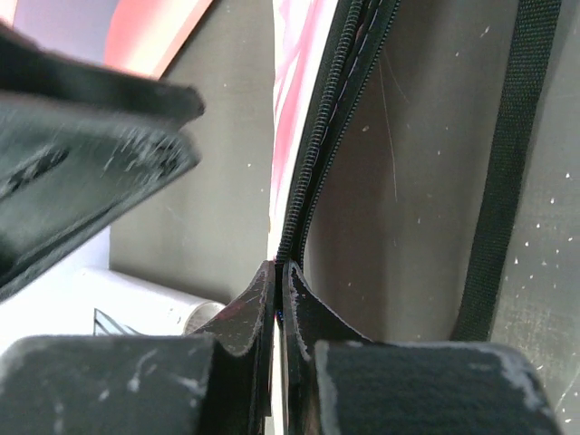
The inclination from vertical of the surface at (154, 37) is 88°.
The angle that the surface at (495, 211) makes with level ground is 1°.
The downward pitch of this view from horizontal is 46°.
